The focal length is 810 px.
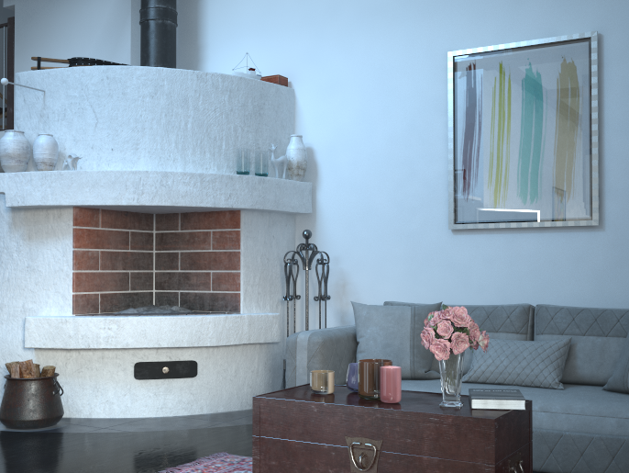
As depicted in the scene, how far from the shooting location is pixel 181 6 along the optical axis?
22.0ft

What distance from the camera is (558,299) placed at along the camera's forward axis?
5.05m

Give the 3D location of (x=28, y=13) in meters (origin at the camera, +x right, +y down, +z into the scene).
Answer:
(-2.55, -1.99, 7.35)

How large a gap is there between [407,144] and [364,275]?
97 cm

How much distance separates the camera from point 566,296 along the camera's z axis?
503cm

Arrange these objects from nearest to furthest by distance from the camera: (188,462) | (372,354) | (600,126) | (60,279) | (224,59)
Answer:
(188,462)
(372,354)
(600,126)
(60,279)
(224,59)

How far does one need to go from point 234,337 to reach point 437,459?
2979mm

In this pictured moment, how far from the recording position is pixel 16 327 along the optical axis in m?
5.45

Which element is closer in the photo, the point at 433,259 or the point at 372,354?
the point at 372,354

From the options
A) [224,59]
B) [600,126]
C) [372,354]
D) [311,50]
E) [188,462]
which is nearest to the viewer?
[188,462]

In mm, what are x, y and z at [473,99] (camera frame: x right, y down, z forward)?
(1046, -897, 5348)

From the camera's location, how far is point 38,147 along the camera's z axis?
527 centimetres

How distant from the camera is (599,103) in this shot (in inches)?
196

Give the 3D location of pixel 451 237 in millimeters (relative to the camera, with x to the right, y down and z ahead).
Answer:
(917, 6, 5427)

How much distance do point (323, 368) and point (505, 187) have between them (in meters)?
1.75

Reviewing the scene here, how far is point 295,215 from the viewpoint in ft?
19.9

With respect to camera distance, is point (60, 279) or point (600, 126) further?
point (60, 279)

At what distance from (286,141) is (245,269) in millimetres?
1035

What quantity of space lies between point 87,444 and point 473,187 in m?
2.85

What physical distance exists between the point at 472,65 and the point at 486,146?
55cm

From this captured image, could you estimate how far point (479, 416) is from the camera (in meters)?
2.57

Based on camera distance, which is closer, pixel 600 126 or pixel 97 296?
pixel 600 126

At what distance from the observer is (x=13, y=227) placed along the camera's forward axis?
5.55m
